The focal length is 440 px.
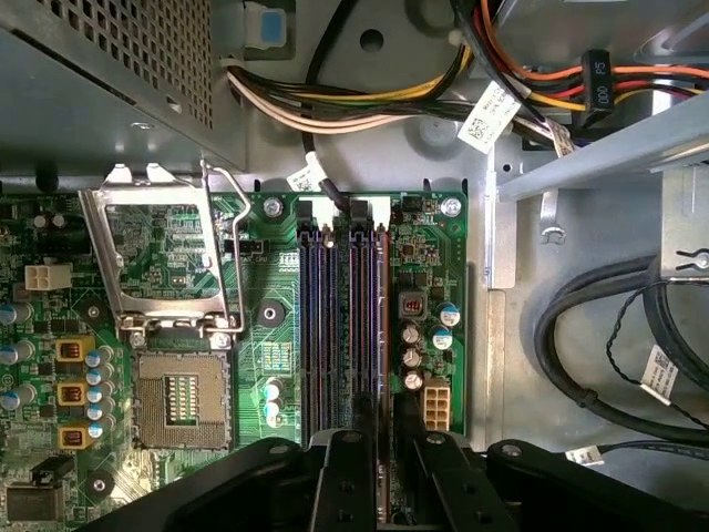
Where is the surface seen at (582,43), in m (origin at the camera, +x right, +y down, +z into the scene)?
(0.077, -0.077, 0.146)

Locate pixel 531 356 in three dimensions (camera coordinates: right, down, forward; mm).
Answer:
(78, 38, 194)

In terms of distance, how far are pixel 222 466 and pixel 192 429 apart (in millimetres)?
100

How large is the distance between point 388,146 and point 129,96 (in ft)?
0.367

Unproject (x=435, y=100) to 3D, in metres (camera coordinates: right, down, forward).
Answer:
(0.032, -0.069, 0.175)

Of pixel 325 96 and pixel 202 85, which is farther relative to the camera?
pixel 325 96

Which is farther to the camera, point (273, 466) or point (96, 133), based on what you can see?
point (96, 133)

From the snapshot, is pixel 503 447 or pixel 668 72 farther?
pixel 668 72

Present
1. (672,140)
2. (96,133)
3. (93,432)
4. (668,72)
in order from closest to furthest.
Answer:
(672,140)
(96,133)
(668,72)
(93,432)

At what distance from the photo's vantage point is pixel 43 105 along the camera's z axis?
9.6 centimetres

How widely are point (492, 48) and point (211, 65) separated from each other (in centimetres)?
9.2

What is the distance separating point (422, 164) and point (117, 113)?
120 millimetres

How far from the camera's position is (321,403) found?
0.579 ft

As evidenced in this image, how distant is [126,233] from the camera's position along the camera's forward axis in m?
0.177

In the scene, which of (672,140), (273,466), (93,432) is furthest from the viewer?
(93,432)

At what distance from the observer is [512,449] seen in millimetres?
105

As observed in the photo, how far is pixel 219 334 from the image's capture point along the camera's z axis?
0.180 m

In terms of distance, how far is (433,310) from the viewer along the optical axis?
176mm

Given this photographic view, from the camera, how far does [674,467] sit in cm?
19.3

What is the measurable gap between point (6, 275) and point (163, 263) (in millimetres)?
68

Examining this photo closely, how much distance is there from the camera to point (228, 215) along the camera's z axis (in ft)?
0.581

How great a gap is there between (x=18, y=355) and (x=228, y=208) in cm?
10.5

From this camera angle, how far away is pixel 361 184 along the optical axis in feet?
0.612
